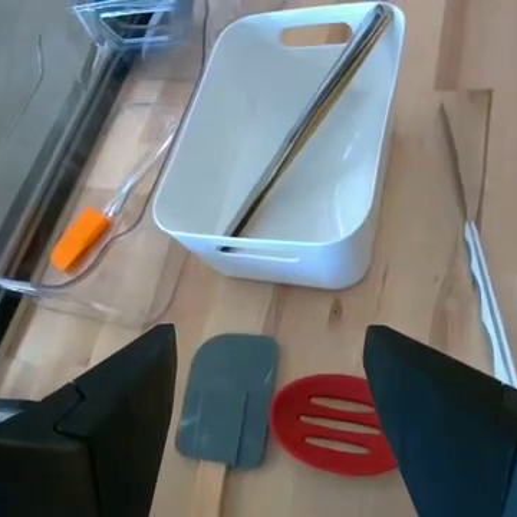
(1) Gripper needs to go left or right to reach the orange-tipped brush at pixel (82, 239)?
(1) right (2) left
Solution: 2
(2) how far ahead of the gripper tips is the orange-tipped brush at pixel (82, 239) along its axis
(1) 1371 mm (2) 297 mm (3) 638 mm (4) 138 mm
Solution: 2
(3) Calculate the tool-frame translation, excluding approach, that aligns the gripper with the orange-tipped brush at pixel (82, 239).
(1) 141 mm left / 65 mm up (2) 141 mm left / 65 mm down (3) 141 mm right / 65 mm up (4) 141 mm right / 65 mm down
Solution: 2
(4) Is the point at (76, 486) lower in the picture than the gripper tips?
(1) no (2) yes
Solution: 2
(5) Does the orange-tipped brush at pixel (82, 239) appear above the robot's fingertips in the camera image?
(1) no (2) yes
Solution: 2
